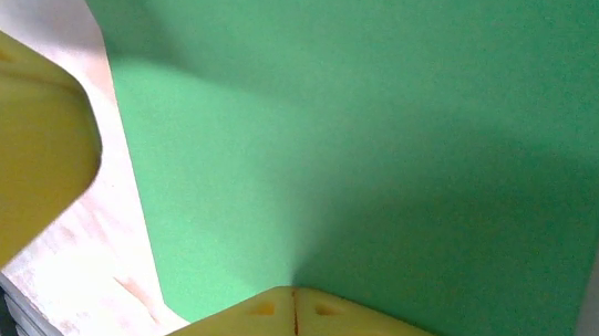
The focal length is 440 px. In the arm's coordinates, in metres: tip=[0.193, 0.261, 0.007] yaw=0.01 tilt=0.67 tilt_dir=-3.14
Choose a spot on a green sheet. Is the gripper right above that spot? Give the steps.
Green sheet: pixel (377, 74)
Where the gripper would land: (295, 308)
Gap right in the picture ≈ 0.015 m
Gap up in the picture ≈ 0.055 m
Picture right, in the arm's axes = (cos(yaw), sin(yaw)) = (cos(0.01), sin(0.01)) = (1.000, 0.010)
Picture up, in the arm's axes = (-sin(yaw), cos(yaw)) = (-0.010, 1.000)
Move = gap right * picture right + gap up * picture up = 0.015 * (1.000, 0.010) + 0.055 * (-0.010, 1.000) = (0.014, 0.055) m
Goal = tip + move = (0.193, 0.261) + (0.014, 0.055) = (0.207, 0.316) m
Distance to move = sqrt(0.014^2 + 0.055^2) = 0.057 m
Lined up (within 0.02 m)? 0.057 >= 0.02, so no
